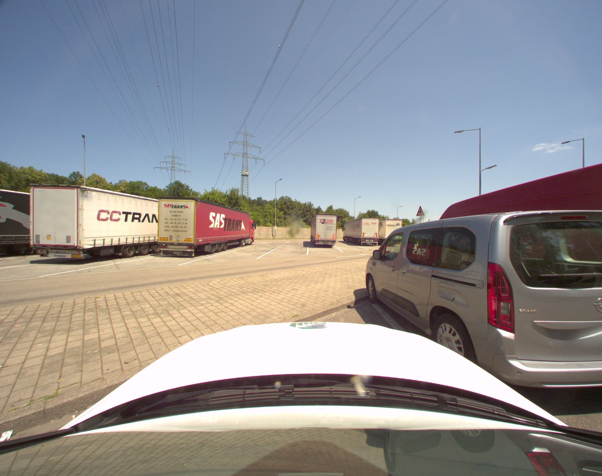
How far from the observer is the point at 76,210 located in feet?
36.6

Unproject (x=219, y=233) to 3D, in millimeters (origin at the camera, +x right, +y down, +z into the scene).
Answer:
(-7229, -235, 18935)

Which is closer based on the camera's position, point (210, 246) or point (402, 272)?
point (402, 272)

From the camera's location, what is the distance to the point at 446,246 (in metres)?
2.93

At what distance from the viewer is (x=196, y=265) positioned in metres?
12.5

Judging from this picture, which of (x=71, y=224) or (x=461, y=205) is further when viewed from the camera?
(x=71, y=224)

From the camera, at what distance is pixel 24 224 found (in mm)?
14244

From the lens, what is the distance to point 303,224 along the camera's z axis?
191 feet

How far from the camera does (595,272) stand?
1.90 m

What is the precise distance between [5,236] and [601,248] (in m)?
23.4

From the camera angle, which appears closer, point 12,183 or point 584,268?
point 584,268

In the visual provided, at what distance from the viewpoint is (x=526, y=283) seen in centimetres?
201

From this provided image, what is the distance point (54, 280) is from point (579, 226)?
13.1 meters

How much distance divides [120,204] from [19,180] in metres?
101

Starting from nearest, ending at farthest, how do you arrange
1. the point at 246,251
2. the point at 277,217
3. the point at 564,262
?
the point at 564,262 → the point at 246,251 → the point at 277,217

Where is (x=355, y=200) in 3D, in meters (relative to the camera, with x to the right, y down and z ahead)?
(15.31, -10.77, 68.78)

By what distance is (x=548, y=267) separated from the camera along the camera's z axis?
2097 mm

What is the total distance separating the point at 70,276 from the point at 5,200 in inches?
391

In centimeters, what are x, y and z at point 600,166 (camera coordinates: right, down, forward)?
(408, -95, 311)

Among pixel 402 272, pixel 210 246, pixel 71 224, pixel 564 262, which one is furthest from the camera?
pixel 210 246

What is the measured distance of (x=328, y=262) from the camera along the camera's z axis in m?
12.6

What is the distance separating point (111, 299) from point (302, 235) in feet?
163

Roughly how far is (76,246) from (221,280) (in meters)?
10.2
